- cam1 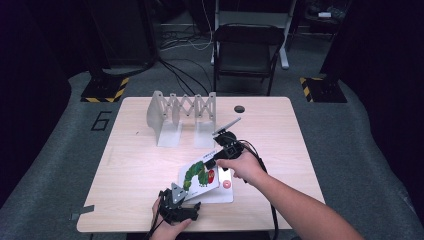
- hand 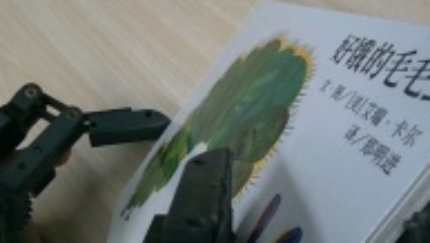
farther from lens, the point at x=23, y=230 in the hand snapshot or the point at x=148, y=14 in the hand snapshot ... the point at x=148, y=14 in the hand snapshot
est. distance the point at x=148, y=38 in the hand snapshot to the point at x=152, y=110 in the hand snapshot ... 5.1 cm
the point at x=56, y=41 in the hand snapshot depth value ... 32.3 cm
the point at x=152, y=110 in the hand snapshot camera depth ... 25.6 cm
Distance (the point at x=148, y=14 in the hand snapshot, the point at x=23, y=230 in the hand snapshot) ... 13.6 cm
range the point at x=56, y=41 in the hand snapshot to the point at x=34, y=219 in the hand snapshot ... 11.3 cm
